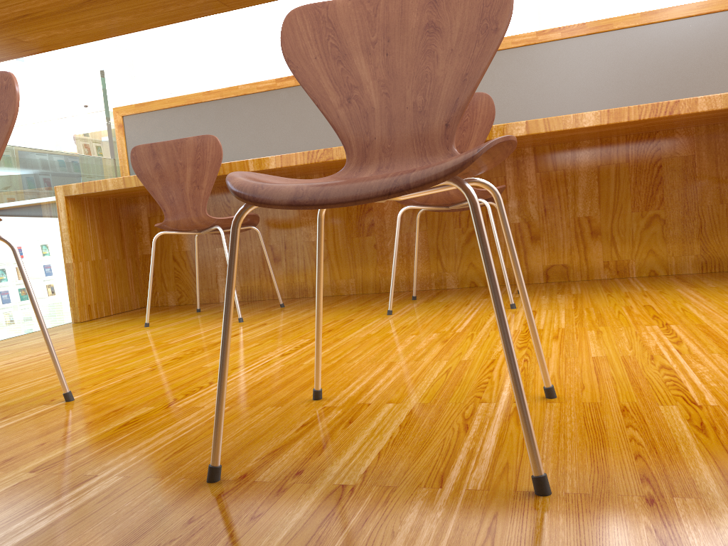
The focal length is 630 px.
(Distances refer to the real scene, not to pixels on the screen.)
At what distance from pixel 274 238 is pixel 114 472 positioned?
213 cm

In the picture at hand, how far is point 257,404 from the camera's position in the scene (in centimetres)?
115

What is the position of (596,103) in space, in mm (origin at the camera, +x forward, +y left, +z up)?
(2518, -930, 677)

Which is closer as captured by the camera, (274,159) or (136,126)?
(274,159)

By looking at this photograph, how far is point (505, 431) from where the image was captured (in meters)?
0.88

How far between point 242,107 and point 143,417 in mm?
2132

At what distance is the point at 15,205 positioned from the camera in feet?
8.36

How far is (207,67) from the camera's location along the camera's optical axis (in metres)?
11.0

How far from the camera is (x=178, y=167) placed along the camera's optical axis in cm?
231

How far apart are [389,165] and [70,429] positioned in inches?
28.3

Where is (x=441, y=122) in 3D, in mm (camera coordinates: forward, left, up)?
(992, -121, 237)

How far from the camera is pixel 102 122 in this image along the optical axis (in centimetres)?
624

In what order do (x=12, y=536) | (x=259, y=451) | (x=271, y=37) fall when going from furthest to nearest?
(x=271, y=37), (x=259, y=451), (x=12, y=536)

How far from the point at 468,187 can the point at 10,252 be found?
236 cm

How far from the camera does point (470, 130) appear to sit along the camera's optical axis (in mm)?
1990

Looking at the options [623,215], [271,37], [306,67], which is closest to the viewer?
[306,67]

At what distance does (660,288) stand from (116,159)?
8.54ft

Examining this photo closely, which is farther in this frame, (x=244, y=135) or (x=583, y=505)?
(x=244, y=135)

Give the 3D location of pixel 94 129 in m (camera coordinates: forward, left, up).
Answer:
(6.27, 2.68, 1.43)

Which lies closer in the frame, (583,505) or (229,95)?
(583,505)

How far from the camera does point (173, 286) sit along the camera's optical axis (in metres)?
3.15

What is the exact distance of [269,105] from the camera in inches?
116

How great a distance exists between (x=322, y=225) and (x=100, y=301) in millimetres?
2174
